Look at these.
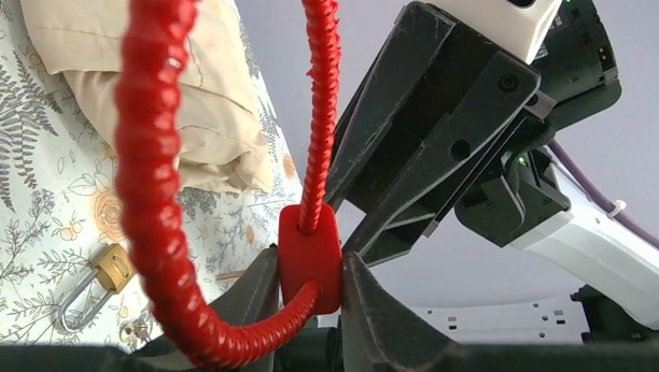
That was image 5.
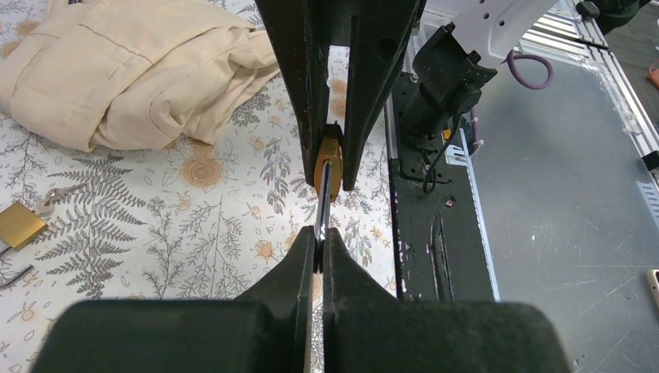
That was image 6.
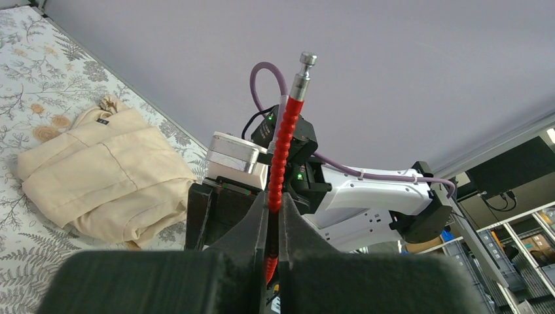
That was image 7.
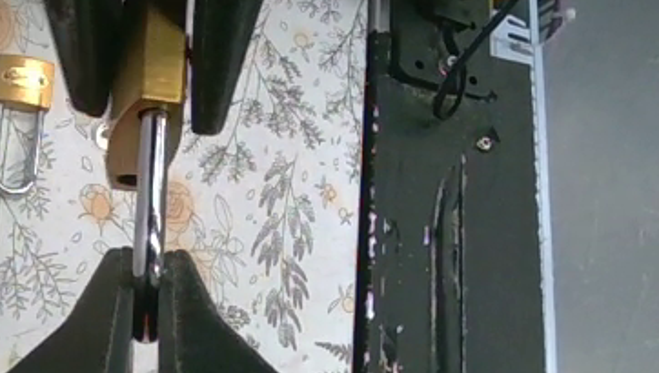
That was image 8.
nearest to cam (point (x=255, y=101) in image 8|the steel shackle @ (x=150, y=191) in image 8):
the steel shackle @ (x=150, y=191) in image 8
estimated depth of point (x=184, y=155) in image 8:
42.3 cm
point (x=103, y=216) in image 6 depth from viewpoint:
35.0 cm
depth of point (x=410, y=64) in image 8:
50.6 cm
